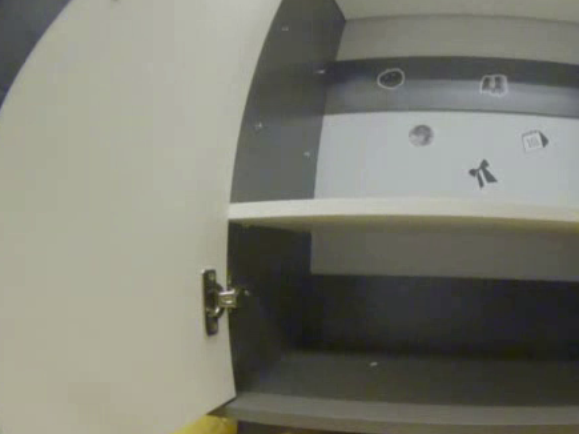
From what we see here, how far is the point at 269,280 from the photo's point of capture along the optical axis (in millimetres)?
509

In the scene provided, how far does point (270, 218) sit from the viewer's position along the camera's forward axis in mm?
417

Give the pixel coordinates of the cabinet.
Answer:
(473, 228)

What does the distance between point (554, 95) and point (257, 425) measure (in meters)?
0.674

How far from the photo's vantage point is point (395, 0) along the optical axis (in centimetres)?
66.3

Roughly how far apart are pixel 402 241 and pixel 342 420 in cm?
31.1

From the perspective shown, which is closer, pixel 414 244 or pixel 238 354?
pixel 238 354

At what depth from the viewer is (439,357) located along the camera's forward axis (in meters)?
0.489

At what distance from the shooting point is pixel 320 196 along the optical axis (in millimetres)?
695

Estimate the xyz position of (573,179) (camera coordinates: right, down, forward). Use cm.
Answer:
(41.5, -8.6, 54.4)

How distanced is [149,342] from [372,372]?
0.270 meters

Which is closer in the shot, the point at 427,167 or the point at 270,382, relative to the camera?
the point at 270,382

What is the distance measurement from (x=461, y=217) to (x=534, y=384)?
229mm

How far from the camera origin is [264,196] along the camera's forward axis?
1.751 ft

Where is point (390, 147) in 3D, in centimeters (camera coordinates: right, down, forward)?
(15.1, -12.7, 66.1)

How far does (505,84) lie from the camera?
0.606 metres

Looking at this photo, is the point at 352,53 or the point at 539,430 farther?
the point at 352,53

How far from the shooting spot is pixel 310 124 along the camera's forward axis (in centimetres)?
66.3
